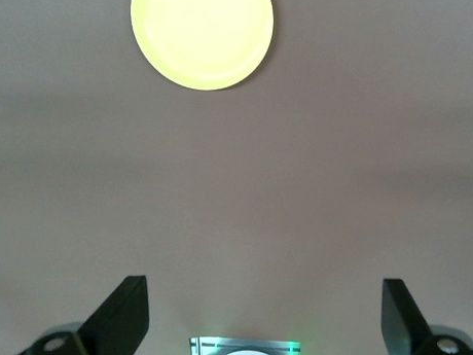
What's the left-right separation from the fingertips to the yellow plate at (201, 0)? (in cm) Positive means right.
-11.0
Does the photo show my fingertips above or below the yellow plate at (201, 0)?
below
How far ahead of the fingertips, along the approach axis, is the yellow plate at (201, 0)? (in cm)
38.3
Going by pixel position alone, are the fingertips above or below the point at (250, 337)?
above
